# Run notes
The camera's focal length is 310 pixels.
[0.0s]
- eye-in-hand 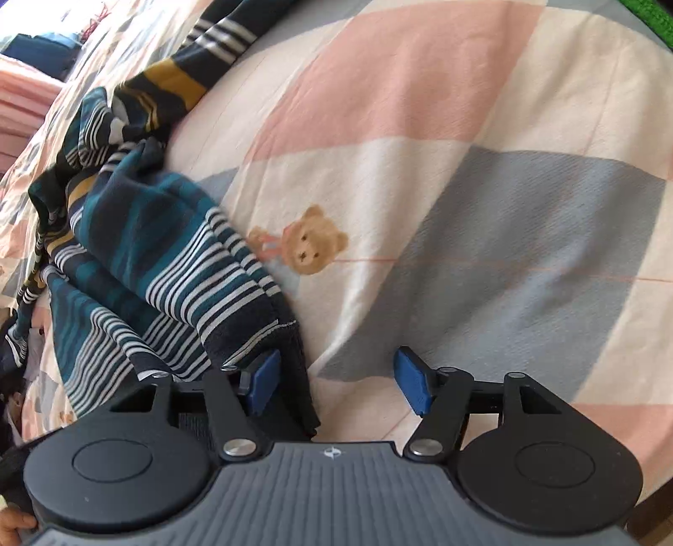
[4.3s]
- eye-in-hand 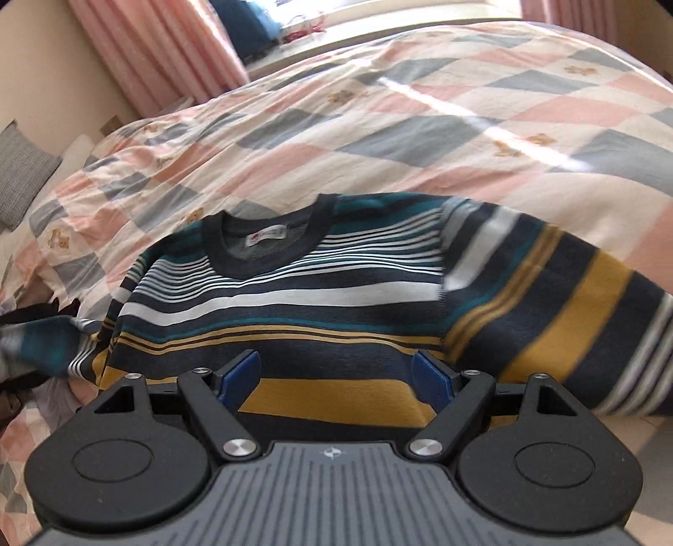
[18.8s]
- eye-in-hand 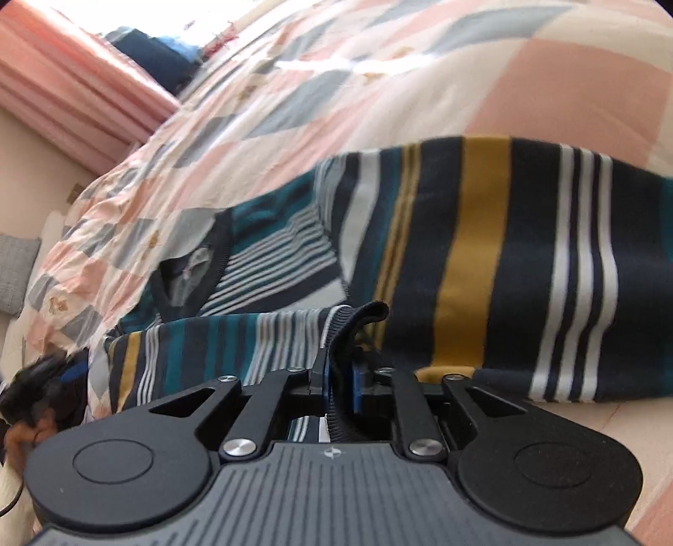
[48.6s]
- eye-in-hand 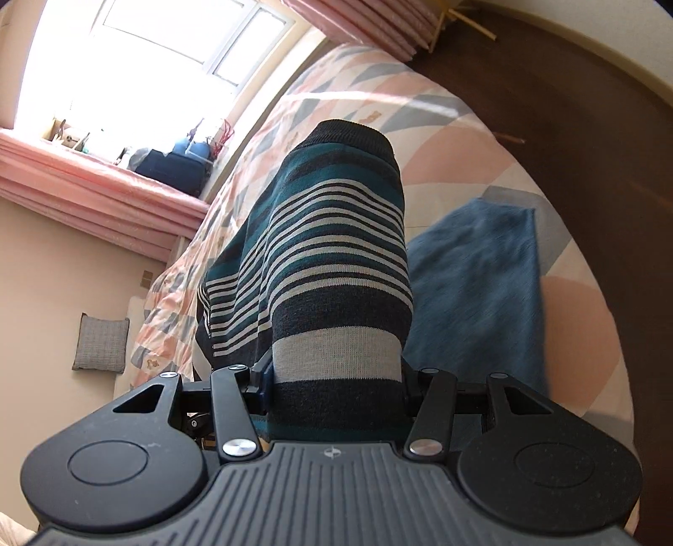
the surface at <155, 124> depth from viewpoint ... 210 cm
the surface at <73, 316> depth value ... 172 cm
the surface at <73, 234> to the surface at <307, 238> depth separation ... 185 cm
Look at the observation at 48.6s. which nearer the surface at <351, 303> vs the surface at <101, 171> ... The surface at <351, 303>
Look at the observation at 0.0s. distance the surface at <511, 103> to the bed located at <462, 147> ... 4 cm
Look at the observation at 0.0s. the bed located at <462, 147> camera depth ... 13 cm
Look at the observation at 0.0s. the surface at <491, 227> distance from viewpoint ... 12 cm
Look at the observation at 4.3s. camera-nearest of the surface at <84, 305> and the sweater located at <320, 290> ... The sweater located at <320, 290>
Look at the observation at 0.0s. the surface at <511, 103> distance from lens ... 12 cm
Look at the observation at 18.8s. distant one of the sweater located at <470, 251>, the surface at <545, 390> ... The sweater located at <470, 251>
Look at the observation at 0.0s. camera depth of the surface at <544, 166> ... 12 cm
